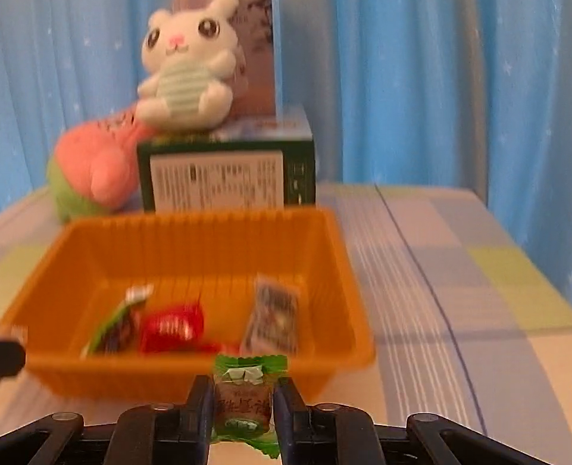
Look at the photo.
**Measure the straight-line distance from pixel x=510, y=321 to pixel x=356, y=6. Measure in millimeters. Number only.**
556

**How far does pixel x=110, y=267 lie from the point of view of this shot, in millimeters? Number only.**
438

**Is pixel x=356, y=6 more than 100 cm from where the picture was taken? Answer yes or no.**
No

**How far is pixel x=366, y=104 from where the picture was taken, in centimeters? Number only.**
79.1

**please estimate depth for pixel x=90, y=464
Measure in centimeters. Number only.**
7.7

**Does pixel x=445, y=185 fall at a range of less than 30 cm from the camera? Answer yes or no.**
No

